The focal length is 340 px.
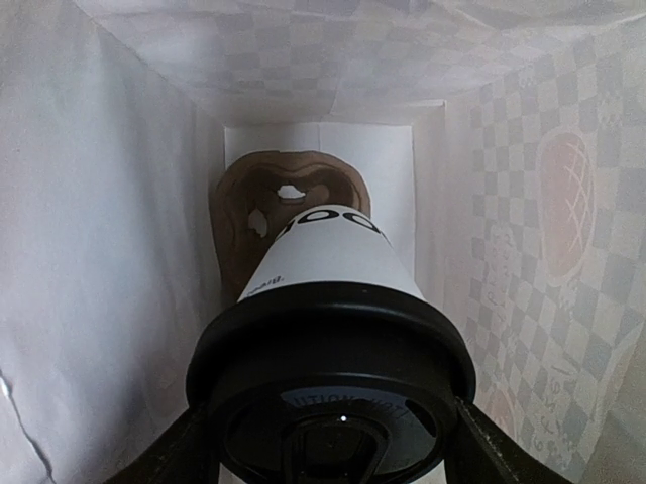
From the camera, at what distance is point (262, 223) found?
0.846 feet

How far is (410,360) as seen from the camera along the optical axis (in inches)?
2.91

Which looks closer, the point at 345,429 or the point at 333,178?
the point at 345,429

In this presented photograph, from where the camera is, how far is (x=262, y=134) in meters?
0.252

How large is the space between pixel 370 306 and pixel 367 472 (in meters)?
0.054

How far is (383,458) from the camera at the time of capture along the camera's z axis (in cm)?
8.3

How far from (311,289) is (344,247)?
3.9 centimetres

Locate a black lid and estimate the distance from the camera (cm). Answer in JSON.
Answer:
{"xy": [333, 374], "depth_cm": 6.6}

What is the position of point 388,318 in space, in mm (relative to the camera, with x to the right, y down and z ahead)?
(14, 18, 77)

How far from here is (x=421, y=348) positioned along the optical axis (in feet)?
0.257

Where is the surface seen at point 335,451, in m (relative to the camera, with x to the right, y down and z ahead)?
(0.002, 0.058, 0.082)

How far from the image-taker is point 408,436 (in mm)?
79

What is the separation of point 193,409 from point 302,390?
3.8 centimetres

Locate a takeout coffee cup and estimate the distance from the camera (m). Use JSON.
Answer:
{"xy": [325, 260], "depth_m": 0.102}

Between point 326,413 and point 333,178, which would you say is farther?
point 333,178

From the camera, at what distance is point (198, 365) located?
3.21 inches

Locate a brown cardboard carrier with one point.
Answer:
(243,207)

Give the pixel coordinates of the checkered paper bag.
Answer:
(112, 253)

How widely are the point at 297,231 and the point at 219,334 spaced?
74mm

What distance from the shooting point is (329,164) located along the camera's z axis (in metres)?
0.231

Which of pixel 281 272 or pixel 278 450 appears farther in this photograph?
pixel 281 272
